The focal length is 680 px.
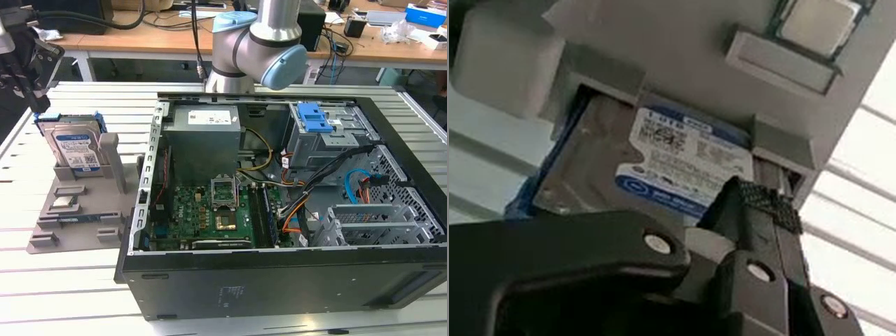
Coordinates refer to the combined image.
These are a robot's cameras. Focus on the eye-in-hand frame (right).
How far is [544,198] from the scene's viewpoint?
233mm

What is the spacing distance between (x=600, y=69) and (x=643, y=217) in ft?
0.776

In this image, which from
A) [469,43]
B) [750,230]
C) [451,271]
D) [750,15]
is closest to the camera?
[451,271]

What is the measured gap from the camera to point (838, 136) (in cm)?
36.7

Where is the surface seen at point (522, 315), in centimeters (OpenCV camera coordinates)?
(-2.0, 2.0, 9.1)

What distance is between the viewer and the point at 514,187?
1.330 feet

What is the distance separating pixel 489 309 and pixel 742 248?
6.4 cm

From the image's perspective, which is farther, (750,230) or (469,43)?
(469,43)

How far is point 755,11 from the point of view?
0.343 metres

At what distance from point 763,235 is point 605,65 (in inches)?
8.92

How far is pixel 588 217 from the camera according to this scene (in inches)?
4.38

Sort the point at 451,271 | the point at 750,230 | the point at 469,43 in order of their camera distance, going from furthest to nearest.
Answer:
the point at 469,43
the point at 750,230
the point at 451,271

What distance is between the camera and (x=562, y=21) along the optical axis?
10.93 inches

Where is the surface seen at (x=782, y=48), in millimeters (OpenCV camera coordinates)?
(54, -58, 342)

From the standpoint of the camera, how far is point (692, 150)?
1.031 ft

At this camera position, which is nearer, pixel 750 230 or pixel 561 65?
pixel 750 230

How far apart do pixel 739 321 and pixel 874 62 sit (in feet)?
0.917

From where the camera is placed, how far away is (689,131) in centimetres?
33.3

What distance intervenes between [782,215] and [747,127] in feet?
0.710

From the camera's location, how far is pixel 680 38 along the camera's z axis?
352 millimetres

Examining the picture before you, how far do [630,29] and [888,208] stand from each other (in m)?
0.176

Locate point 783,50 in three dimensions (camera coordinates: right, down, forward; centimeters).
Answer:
(5.5, -5.7, 34.3)
